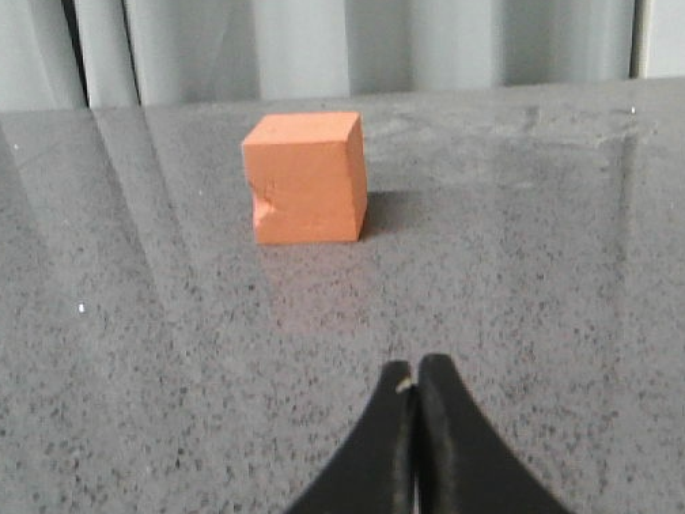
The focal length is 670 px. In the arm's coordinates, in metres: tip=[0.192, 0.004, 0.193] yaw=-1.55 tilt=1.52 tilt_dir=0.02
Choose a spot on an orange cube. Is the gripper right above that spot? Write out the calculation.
Orange cube: pixel (302, 157)
Where the gripper would land: below the image
Error right in the image ≈ -0.069 m
Error up in the image ≈ 0.260 m
Image right, in the arm's axes = (cos(yaw), sin(yaw)) = (cos(-1.55), sin(-1.55)) = (0.021, -1.000)
Image up, in the arm's axes = (-sin(yaw), cos(yaw)) = (1.000, 0.021)
Move = error right × image right + error up × image up = -0.069 × (0.021, -1.000) + 0.260 × (1.000, 0.021) = (0.259, 0.074) m
Target = tip + move = (0.192, 0.004) + (0.259, 0.074) = (0.451, 0.078) m
Length of the move = √(0.259² + 0.074²) = 0.269 m
Lined up (within 0.02 m)? 0.269 ≥ 0.02, so no
